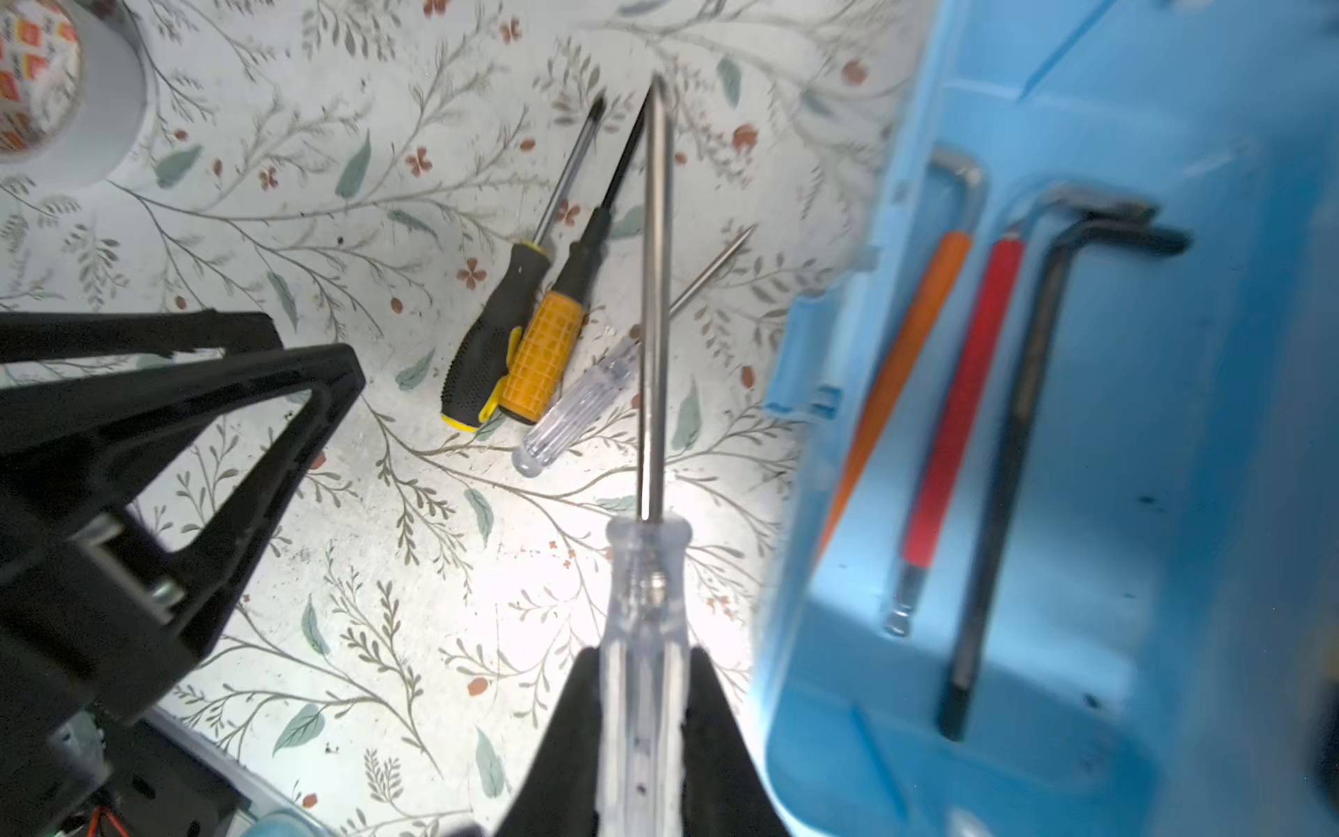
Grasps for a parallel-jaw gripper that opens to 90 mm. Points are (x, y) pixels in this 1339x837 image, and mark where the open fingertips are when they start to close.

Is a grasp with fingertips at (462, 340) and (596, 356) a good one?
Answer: Yes

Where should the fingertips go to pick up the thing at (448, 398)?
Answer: [[474, 302], [603, 349]]

